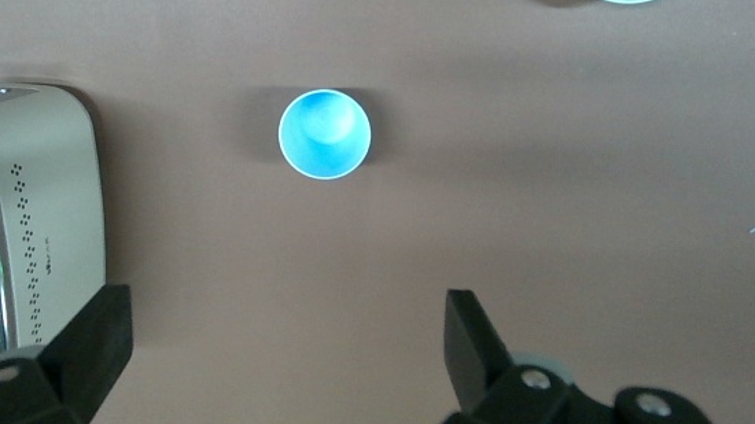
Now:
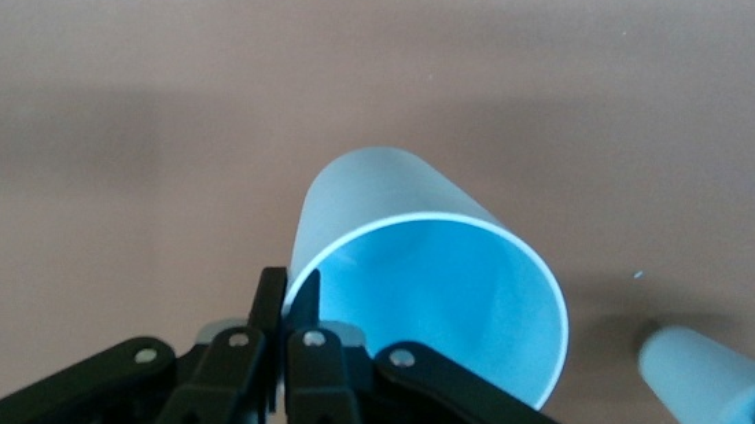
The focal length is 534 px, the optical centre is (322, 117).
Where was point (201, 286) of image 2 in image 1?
[398, 235]
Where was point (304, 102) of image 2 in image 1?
[484, 90]
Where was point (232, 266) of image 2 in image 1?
[424, 220]
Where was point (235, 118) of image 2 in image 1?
[432, 103]
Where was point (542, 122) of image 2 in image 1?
[669, 104]
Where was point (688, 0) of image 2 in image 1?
out of view
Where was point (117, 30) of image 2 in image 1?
[350, 39]
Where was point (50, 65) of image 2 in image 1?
[299, 65]
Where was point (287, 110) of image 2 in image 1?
[471, 97]
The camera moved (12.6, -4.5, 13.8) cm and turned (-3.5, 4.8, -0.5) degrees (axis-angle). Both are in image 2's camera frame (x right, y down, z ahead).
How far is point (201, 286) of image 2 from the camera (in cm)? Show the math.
Match in image 1: (398, 235)
Lens distortion: small
With the camera's turn undone = (398, 235) rotated by (3.5, -4.8, 0.5) degrees = (351, 201)
Shift in x = 351 - 201 = 150 px
Pixels from centre = 351 - 322 = 29 px
Depth = (focal length * move right - pixels from centre * move ahead) / shift = (534 * 12.6 - 29 * 13.8) / 150 = (6728.4 - 400.2) / 150 = 6328.2 / 150 = 42.2 cm
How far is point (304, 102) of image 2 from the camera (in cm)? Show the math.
Match in image 1: (484, 90)
Lens distortion: small
With the camera's turn undone = (484, 90) rotated by (3.5, -4.8, 0.5) degrees = (437, 59)
Shift in x = 437 - 304 = 133 px
Pixels from centre = 437 - 322 = 115 px
Depth = (focal length * move right - pixels from centre * move ahead) / shift = (534 * 12.6 - 115 * 13.8) / 133 = (6728.4 - 1587) / 133 = 5141.4 / 133 = 38.7 cm
